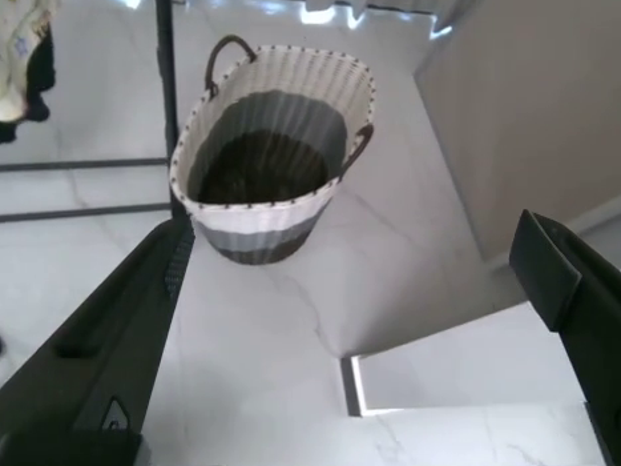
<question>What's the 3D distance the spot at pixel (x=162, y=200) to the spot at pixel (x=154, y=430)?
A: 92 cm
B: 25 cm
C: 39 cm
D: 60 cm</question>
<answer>D</answer>
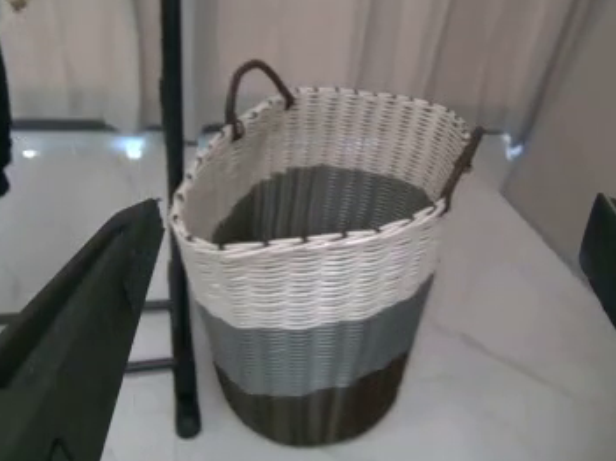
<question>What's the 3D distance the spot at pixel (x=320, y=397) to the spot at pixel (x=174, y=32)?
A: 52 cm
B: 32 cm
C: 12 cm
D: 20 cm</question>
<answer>A</answer>
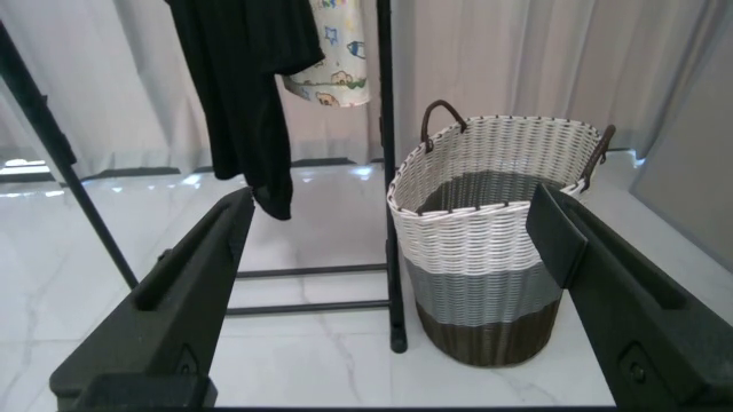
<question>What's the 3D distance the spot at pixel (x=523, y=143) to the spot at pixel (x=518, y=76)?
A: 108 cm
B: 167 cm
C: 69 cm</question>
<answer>C</answer>
